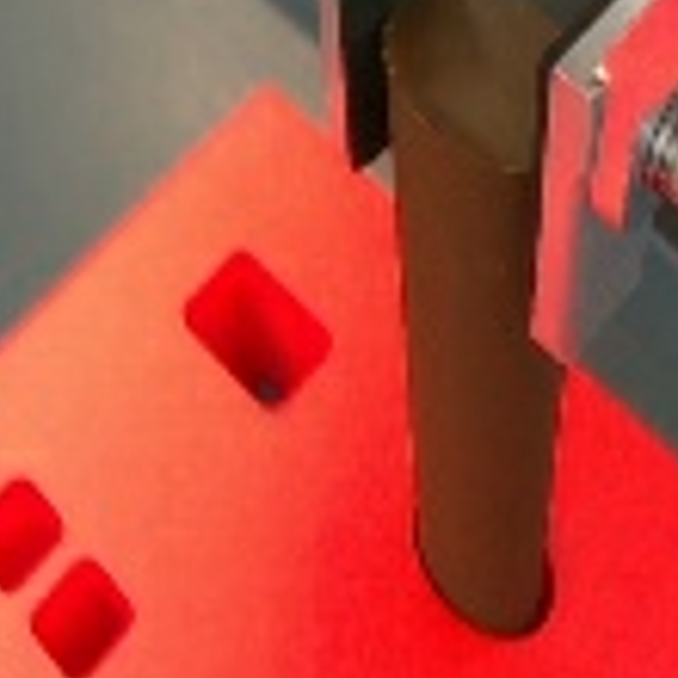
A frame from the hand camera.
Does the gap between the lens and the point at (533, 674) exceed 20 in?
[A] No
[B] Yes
[A]
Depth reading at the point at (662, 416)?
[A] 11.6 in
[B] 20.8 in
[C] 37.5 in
[A]
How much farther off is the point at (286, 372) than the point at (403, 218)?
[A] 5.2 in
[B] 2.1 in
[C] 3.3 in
[A]
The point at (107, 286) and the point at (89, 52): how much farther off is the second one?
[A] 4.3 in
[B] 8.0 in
[A]
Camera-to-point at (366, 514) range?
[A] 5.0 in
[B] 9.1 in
[B]
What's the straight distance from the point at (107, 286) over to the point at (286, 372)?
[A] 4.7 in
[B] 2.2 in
[B]
